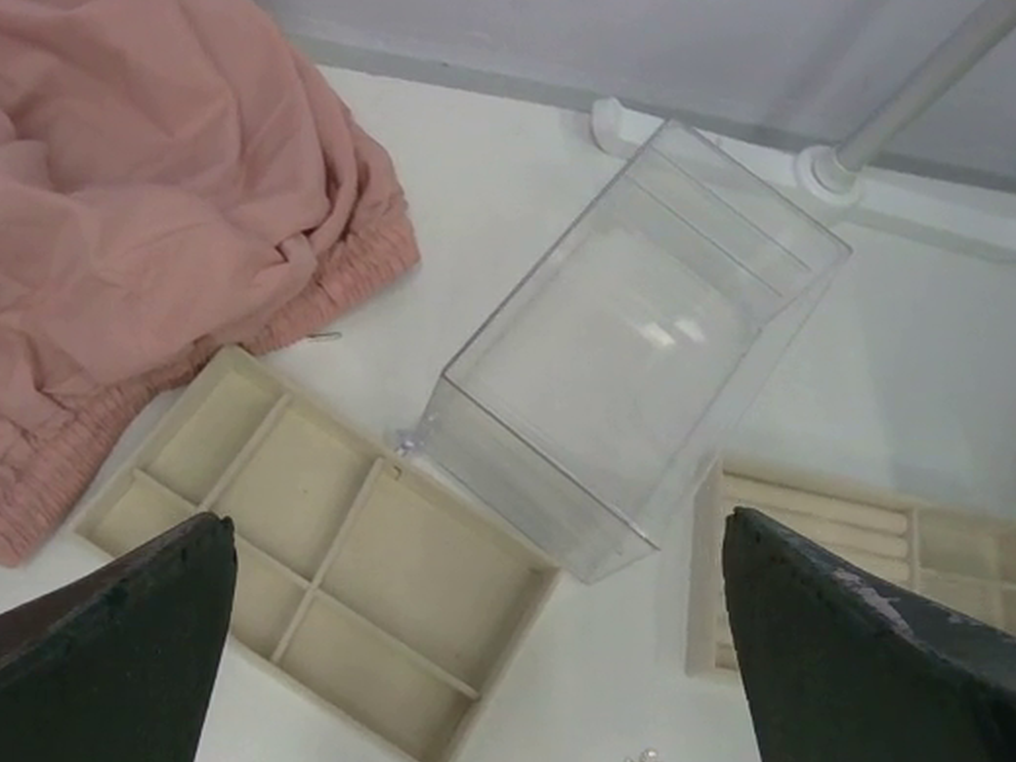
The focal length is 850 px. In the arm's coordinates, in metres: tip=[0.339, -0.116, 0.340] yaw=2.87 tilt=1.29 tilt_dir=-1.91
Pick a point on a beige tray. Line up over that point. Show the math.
Beige tray: at (395, 589)
Spot straight below the gripper: (339, 698)
Gap right in the picture ≈ 0.027 m
Gap up in the picture ≈ 0.058 m
Picture right, in the arm's axes = (cos(yaw), sin(yaw)) = (cos(2.87), sin(2.87)) = (-0.963, 0.268)
Picture up, in the arm's axes = (-sin(yaw), cos(yaw)) = (-0.268, -0.963)
Move = gap right × picture right + gap up × picture up = 0.027 × (-0.963, 0.268) + 0.058 × (-0.268, -0.963) = (-0.042, -0.049) m
Goal = tip + move = (0.339, -0.116) + (-0.042, -0.049) = (0.297, -0.165) m
Distance to move = √((-0.042)² + (-0.049)²) = 0.065 m
Lined up already (within 0.02 m)? 0.065 ≥ 0.02, so no
